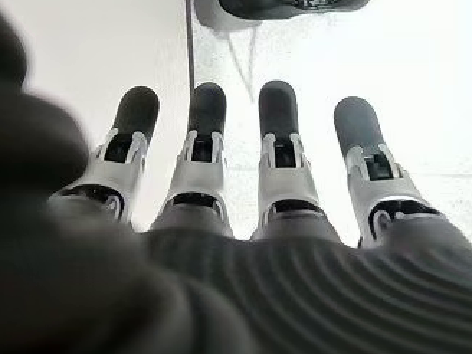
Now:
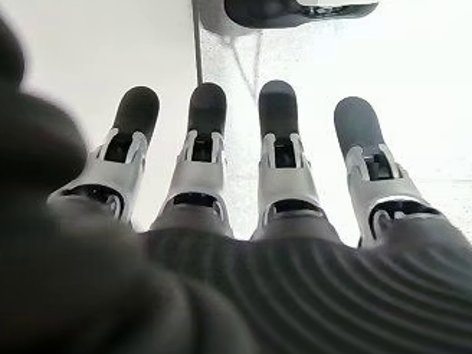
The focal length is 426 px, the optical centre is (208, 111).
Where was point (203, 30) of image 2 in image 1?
[195, 23]
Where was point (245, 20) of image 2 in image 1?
[238, 11]
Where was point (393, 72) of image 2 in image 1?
[385, 67]
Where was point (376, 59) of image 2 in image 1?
[368, 53]
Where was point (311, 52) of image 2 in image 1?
[304, 45]
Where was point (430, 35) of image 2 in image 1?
[423, 30]
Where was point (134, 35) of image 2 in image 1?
[125, 22]
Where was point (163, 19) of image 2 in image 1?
[155, 7]
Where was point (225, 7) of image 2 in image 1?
out of view
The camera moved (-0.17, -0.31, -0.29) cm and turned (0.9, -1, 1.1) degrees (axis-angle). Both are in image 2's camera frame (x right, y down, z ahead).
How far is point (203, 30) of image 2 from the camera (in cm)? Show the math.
Same point in image 1: (195, 23)
Lens distortion: small
Corrected for the turn = (195, 23) rotated by (-0.9, 1, -1.1) degrees = (201, 30)
Parallax in x = 201 - 203 = -2 px, too small to triangulate
Estimated depth ≈ 55.8 cm
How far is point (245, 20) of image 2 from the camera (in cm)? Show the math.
Same point in image 1: (238, 11)
Lens distortion: small
Corrected for the turn = (238, 11) rotated by (-0.9, 1, -1.1) degrees = (244, 17)
Parallax in y = 17 - 20 = -3 px, too small to triangulate
Estimated depth ≈ 52.4 cm
